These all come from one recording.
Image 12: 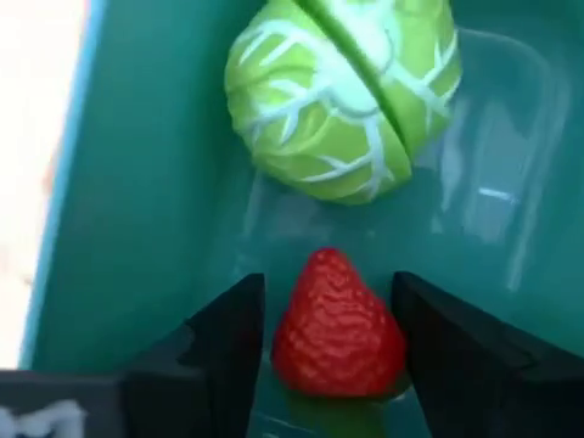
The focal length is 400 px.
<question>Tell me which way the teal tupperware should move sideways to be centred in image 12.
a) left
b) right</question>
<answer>a)</answer>
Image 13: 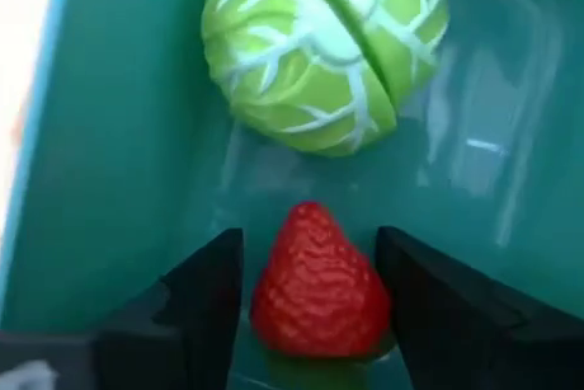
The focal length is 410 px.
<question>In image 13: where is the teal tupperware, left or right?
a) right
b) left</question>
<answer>a)</answer>
